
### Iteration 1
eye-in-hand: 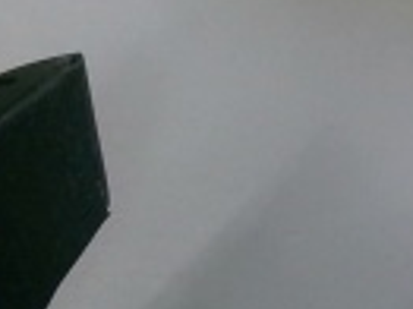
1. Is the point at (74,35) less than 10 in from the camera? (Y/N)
Y

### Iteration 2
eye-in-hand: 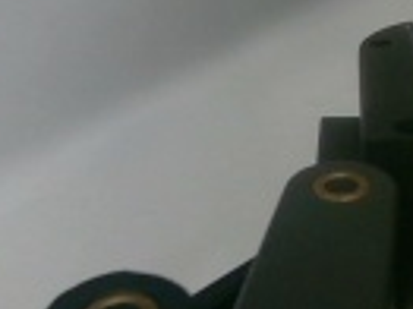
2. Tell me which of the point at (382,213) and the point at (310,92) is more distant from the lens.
point at (310,92)

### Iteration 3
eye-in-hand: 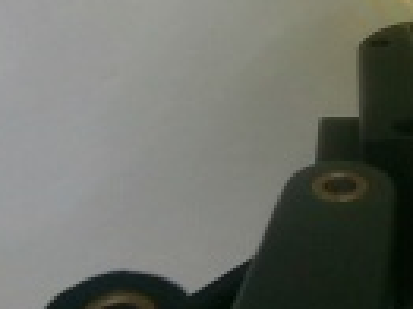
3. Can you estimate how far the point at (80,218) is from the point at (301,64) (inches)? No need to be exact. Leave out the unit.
2
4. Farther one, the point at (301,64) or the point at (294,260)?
point at (301,64)
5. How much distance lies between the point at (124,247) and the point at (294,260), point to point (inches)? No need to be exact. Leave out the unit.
2

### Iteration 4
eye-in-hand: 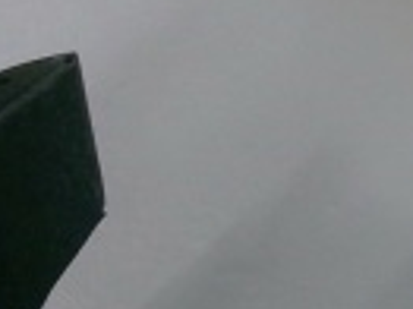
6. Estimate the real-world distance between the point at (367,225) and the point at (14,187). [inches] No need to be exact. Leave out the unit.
3
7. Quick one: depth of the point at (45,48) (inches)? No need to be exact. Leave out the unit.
6
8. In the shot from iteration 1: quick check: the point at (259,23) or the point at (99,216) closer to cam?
point at (99,216)
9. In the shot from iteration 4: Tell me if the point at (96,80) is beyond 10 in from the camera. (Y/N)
N
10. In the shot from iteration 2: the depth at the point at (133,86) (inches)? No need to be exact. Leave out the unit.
7
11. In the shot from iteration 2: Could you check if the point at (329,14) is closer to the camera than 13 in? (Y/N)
Y
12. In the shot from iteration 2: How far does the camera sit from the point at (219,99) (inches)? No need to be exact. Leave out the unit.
7
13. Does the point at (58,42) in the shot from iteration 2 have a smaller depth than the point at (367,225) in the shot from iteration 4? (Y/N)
N
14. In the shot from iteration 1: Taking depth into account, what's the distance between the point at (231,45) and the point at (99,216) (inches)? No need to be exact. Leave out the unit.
2
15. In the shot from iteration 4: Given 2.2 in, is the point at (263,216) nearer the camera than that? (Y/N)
N
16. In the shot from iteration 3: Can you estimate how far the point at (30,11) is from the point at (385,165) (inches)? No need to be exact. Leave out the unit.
3
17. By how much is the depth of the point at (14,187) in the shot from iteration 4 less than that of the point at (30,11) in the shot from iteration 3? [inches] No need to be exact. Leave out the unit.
2
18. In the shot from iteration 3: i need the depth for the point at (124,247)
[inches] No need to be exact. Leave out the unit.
5
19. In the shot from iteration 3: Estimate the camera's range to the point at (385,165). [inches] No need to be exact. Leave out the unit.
3
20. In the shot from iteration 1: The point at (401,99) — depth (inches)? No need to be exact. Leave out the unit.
5
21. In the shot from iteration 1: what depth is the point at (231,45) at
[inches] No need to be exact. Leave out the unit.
6
